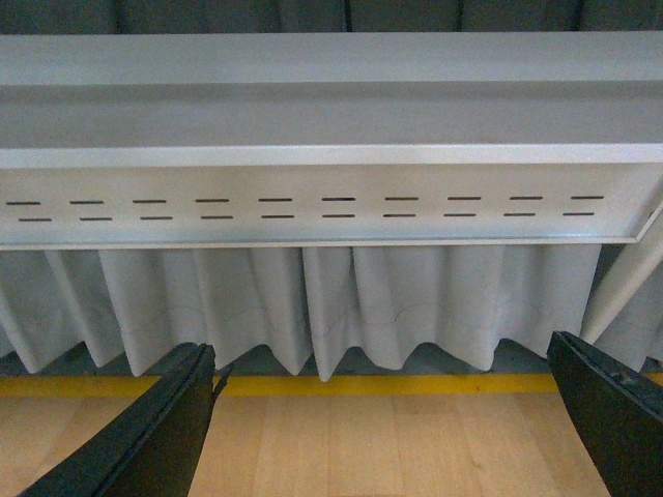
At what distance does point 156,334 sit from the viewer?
0.756m

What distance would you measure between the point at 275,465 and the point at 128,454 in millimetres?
698

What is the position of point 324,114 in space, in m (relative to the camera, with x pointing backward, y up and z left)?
(-0.492, 0.166, 0.009)

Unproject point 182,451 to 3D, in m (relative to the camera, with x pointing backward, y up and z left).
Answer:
(-0.082, -0.040, 0.030)

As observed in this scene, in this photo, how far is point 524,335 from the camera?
2.354 ft

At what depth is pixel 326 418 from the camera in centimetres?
76.2

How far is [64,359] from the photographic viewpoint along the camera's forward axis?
86.1 cm

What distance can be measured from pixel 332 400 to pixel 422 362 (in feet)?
0.665

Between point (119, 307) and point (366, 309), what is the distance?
1.367 feet

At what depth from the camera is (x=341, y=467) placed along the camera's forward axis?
68.0cm

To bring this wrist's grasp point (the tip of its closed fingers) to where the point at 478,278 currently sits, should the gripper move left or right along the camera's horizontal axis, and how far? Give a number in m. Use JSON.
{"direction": "right", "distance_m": 0.236}

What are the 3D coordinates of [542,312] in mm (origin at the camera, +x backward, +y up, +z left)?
(-709, -102, -363)

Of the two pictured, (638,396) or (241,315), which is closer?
(638,396)

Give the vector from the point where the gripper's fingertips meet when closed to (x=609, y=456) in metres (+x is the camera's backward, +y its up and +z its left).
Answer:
(0.020, -0.017, -0.047)

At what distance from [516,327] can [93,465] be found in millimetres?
762

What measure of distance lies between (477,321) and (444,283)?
0.084m

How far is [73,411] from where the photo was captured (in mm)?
798

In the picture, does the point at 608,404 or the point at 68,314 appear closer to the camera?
the point at 608,404

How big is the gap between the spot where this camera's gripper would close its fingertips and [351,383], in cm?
76.8

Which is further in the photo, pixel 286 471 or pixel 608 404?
pixel 286 471

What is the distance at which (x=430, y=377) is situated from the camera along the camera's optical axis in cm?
84.1

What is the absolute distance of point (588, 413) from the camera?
0.085m

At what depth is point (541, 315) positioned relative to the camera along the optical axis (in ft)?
2.332

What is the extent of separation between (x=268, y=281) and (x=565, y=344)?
2.022 feet

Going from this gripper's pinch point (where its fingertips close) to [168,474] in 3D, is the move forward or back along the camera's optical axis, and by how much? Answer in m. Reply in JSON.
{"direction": "back", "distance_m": 0.023}
